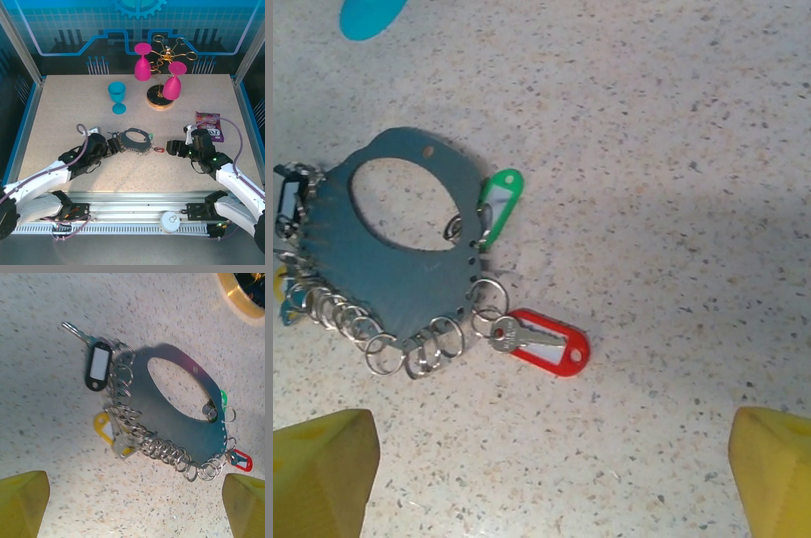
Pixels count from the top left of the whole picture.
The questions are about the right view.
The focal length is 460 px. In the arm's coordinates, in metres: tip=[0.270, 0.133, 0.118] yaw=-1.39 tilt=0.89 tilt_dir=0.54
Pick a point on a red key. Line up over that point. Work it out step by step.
Red key: at (542, 341)
Going straight down, the gripper lands at: (658, 431)
Gap right in the picture: about -0.050 m
Gap up in the picture: about 0.041 m
Picture right, in the arm's axes = (cos(yaw), sin(yaw)) = (cos(-1.39), sin(-1.39)) = (0.180, -0.984)
Picture up, in the arm's axes = (-sin(yaw), cos(yaw)) = (0.984, 0.180)
Move = gap right * picture right + gap up * picture up = -0.050 * (0.180, -0.984) + 0.041 * (0.984, 0.180) = (0.031, 0.057) m
Goal = tip + move = (0.270, 0.133) + (0.031, 0.057) = (0.301, 0.190) m
Length of the move = sqrt(0.031^2 + 0.057^2) = 0.065 m
Lined up before moving (within 0.02 m)? 0.065 >= 0.02, so no
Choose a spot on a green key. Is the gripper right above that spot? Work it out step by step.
Green key: at (501, 203)
Going straight down, the gripper lands at: (658, 431)
Gap right in the picture: about -0.072 m
Gap up in the picture: about 0.118 m
Picture right, in the arm's axes = (cos(yaw), sin(yaw)) = (cos(-1.39), sin(-1.39)) = (0.180, -0.984)
Picture up, in the arm's axes = (-sin(yaw), cos(yaw)) = (0.984, 0.180)
Move = gap right * picture right + gap up * picture up = -0.072 * (0.180, -0.984) + 0.118 * (0.984, 0.180) = (0.103, 0.092) m
Goal = tip + move = (0.270, 0.133) + (0.103, 0.092) = (0.373, 0.225) m
Length of the move = sqrt(0.103^2 + 0.092^2) = 0.138 m
Lined up (within 0.02 m)? 0.138 >= 0.02, so no
